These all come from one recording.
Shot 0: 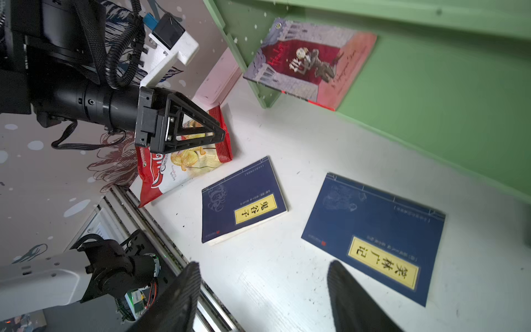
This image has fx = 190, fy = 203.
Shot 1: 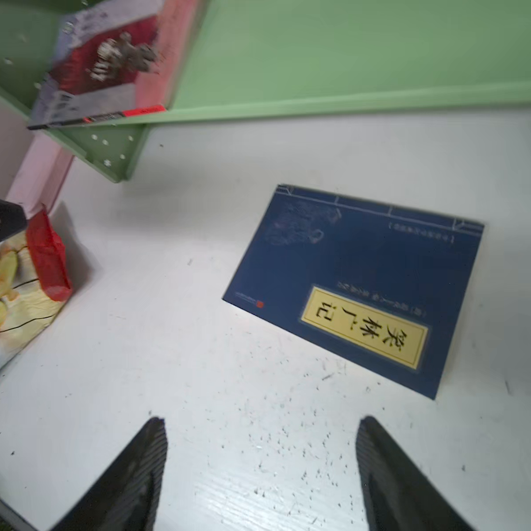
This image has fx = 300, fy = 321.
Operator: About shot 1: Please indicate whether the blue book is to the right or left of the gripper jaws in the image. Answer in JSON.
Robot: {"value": "right"}
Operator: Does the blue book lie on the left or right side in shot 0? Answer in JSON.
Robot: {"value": "right"}
